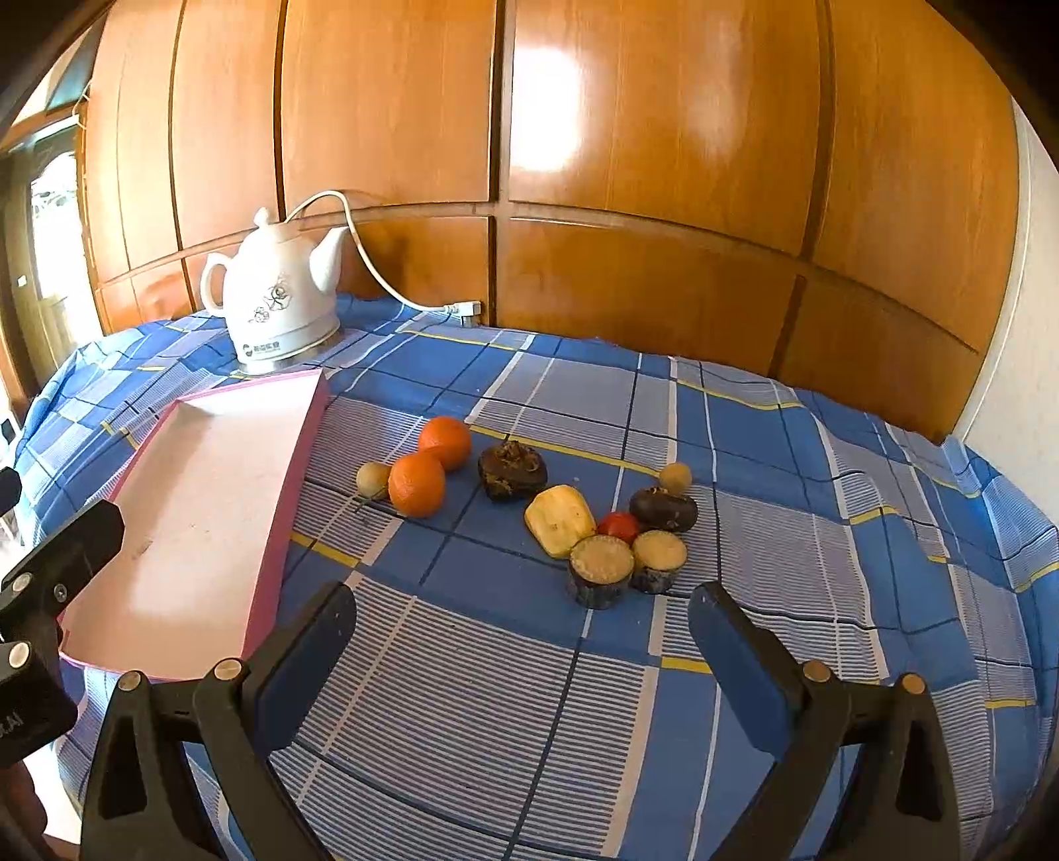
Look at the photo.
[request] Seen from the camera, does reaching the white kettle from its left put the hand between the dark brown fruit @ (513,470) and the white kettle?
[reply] no
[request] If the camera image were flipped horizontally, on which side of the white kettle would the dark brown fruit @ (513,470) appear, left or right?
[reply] left
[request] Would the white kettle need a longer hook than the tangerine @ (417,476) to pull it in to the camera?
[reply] yes
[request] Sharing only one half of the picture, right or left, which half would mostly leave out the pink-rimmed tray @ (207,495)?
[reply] right
